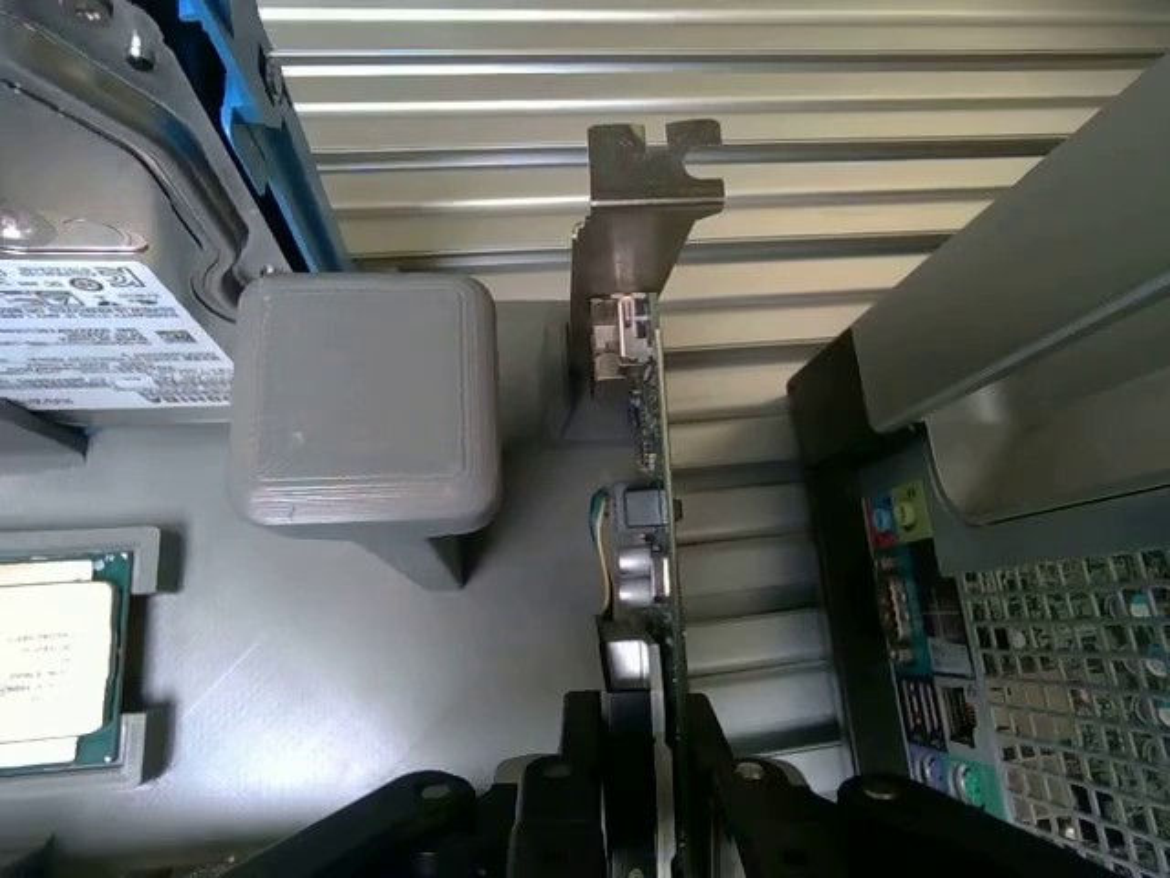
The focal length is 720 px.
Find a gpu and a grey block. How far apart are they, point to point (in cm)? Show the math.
Gpu: at (646, 547), depth ≈ 14.4 cm
Grey block: at (366, 401), depth ≈ 7.6 cm
Offset across the image ≈ 4.3 cm
Depth offset = 14.4 - 7.6 = 6.8 cm
Straight-line distance = √(offset across the image² + depth offset²) = √(4.3² + 6.8²) = 8.0 cm
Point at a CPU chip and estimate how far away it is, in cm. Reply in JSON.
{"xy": [57, 659], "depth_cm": 17.7}
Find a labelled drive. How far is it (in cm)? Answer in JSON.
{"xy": [92, 328], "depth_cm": 14.0}
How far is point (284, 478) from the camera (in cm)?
7.4
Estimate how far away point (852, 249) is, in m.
0.261
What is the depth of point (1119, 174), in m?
0.107
